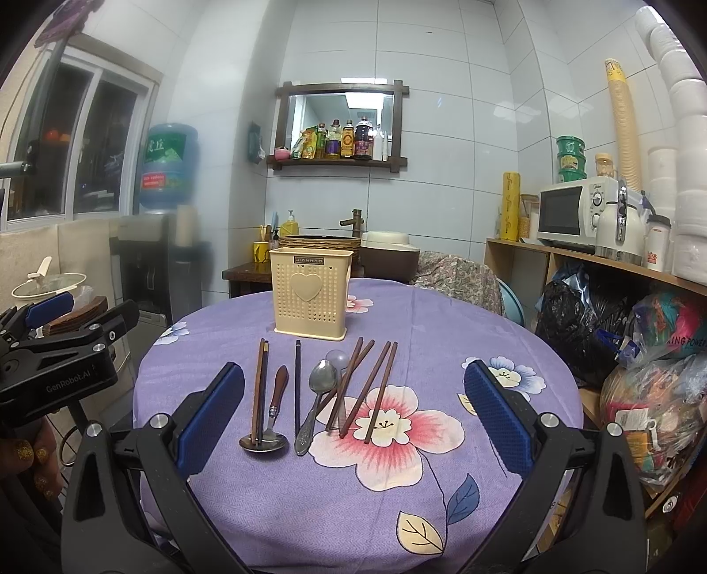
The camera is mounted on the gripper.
Input: For a two-finger grasp, how wide is the cream perforated utensil holder at pixel (310, 280)?
Output: Looks like 13.3 cm.
Input: For this photo, is the cream perforated utensil holder at pixel (310, 280) or the microwave at pixel (573, 206) closer to the camera?
Output: The cream perforated utensil holder is closest.
Input: If I'm looking through this camera, how far away is the steel spoon at pixel (322, 377)?
Output: Depth: 33.0 cm.
